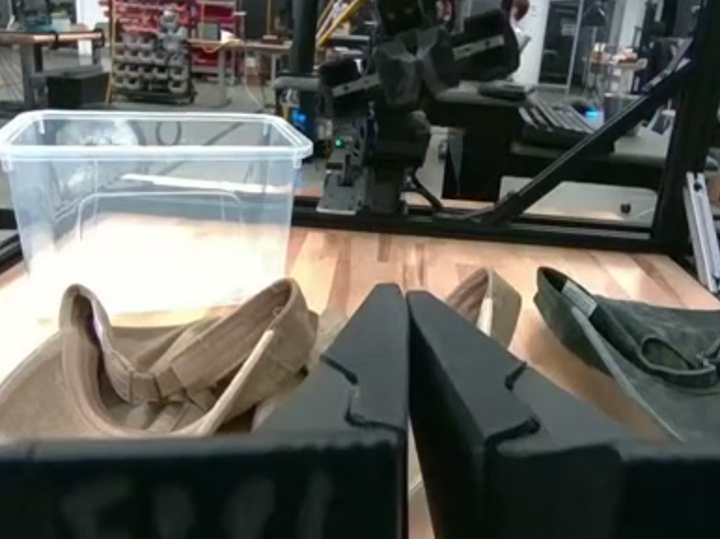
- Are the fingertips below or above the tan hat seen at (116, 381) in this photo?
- In the photo, the fingertips are above the tan hat seen at (116, 381).
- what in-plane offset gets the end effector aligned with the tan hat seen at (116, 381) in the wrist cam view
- The lateral and vertical move bringing the gripper in line with the tan hat seen at (116, 381) is 15.8 centimetres to the left and 17.0 centimetres down.
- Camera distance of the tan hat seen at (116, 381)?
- The camera depth at the tan hat seen at (116, 381) is 37.0 centimetres.
